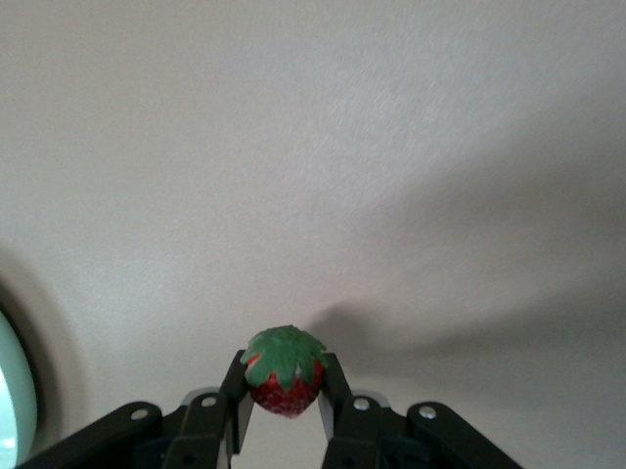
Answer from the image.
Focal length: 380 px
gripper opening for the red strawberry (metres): 0.031
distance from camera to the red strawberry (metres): 0.134
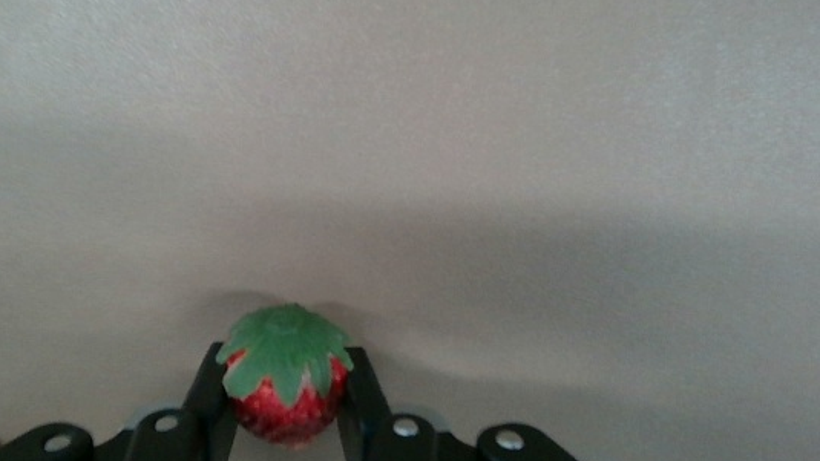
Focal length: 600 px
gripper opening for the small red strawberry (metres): 0.031
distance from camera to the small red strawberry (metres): 0.133
